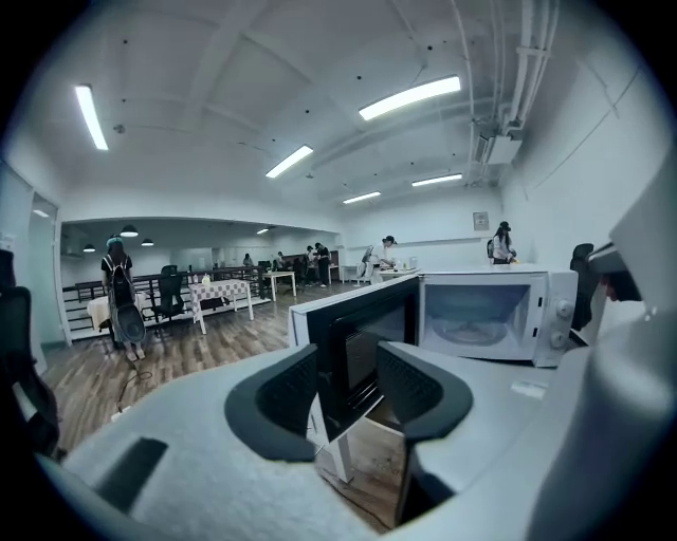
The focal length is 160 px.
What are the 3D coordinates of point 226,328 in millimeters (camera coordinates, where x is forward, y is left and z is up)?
(2304, 2006, -1046)

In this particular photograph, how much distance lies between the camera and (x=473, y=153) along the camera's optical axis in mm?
2339

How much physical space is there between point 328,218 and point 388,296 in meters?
5.73

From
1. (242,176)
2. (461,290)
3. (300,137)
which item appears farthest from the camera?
(242,176)

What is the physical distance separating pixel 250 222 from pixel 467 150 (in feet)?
17.78

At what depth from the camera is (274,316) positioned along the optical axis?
2936 millimetres

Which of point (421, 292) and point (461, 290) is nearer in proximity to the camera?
point (421, 292)

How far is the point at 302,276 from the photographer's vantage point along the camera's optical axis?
510.6cm

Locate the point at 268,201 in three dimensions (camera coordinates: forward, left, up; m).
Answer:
(3.841, 1.998, 1.764)

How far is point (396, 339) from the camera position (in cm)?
35.2

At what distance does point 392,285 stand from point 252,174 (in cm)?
457.3

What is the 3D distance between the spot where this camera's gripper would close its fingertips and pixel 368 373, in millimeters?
221

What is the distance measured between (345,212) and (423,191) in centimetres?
298.8

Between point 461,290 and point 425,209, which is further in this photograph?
point 425,209

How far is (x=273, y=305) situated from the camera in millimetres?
3631

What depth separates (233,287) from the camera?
240.2cm

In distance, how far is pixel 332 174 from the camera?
13.264 feet

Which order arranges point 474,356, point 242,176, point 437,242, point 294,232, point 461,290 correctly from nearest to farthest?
1. point 474,356
2. point 461,290
3. point 242,176
4. point 437,242
5. point 294,232

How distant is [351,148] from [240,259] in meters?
4.37

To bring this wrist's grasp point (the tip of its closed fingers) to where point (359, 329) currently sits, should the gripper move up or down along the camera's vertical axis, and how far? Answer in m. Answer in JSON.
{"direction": "down", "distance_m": 0.042}

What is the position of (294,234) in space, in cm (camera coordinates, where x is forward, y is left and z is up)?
(548.1, 173.5, 119.4)

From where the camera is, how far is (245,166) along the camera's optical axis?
3.11 metres

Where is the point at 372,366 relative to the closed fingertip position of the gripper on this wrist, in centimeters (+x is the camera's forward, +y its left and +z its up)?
(17.2, -4.9, -14.0)

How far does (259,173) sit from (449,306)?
4.72 meters

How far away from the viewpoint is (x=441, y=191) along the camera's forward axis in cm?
425.2

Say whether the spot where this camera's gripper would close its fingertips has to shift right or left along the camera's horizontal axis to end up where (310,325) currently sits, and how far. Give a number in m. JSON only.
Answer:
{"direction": "left", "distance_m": 0.044}

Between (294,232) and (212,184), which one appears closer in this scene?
(212,184)
